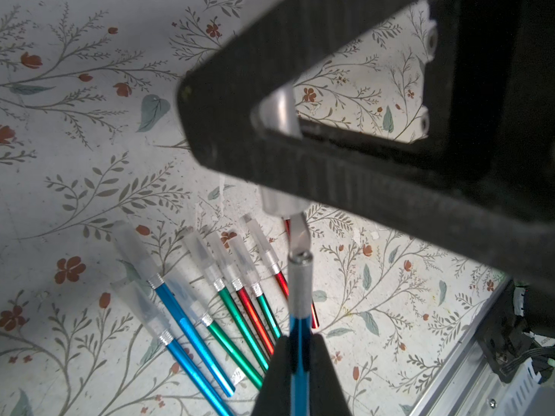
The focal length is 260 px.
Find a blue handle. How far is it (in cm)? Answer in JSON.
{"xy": [165, 294], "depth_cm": 18.3}
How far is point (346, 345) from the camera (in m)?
0.242
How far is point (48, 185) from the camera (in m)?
0.172
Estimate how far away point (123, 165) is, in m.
0.192
